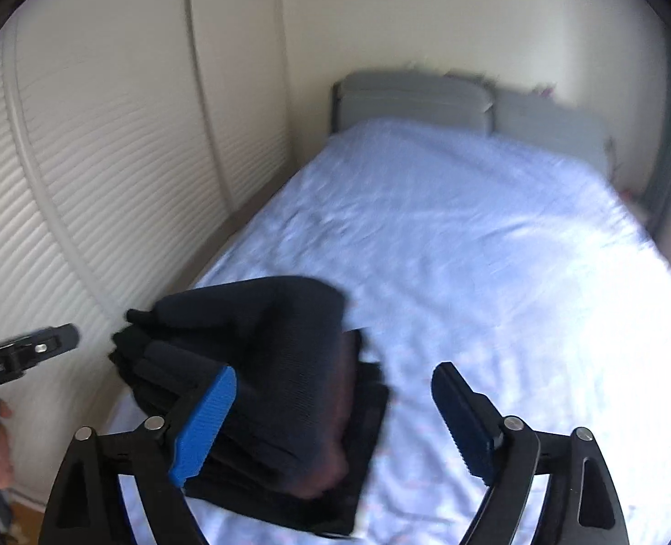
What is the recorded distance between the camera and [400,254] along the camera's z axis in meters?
0.626

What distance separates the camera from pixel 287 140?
1.970m

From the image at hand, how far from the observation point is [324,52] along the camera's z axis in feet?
4.911

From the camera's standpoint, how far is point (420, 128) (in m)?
1.283

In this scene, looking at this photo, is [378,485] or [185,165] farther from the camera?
[185,165]

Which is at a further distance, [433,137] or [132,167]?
[433,137]

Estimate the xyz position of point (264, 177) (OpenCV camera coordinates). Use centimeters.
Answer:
(-47.7, -64.8, 180.2)

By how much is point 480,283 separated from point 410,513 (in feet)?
1.498

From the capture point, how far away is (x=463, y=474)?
0.930 feet

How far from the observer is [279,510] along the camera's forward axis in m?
0.223

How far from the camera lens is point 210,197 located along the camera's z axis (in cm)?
133.9

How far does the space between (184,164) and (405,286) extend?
44.66 inches

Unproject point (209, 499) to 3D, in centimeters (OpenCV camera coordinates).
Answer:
(-15.6, 27.6, 23.5)

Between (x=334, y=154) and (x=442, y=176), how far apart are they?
477 millimetres

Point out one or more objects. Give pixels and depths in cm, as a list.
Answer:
- white louvred wardrobe door (101, 177): 70.8 cm

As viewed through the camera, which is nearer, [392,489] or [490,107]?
[392,489]

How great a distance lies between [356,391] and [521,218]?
0.775 meters

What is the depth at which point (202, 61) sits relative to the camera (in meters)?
0.962
